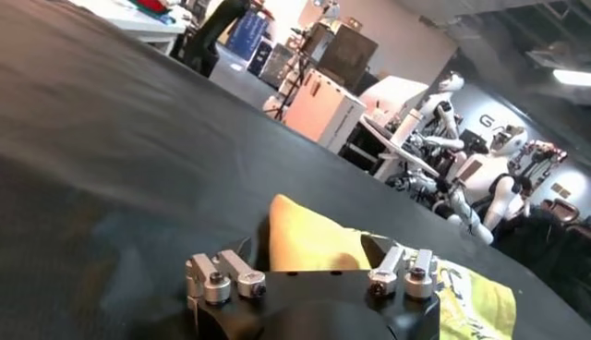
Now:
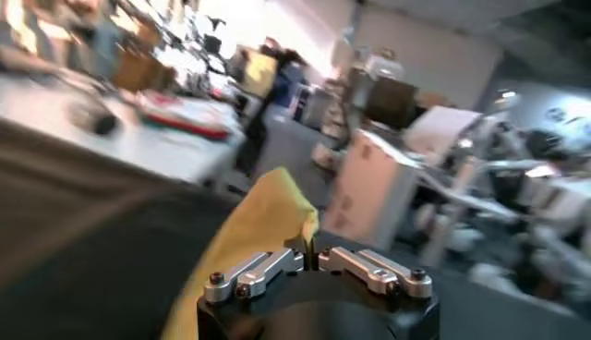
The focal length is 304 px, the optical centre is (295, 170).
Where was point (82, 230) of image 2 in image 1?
out of view
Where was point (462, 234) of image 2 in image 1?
hidden
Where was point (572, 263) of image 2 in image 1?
[474, 225]
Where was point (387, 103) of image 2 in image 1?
[345, 55]
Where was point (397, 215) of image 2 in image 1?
[335, 151]
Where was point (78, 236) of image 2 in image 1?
out of view
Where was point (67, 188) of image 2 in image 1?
out of view
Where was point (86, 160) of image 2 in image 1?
out of view
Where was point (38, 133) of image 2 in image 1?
out of view
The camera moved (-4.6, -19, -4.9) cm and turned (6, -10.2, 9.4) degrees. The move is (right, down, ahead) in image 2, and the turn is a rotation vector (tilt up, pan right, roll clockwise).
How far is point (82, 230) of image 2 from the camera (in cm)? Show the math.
Same point in image 1: out of view, so can't triangulate
Estimated depth ≈ 42.6 cm
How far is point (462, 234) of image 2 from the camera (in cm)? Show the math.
Same point in image 1: hidden, so can't triangulate
Estimated depth ≈ 275.6 cm
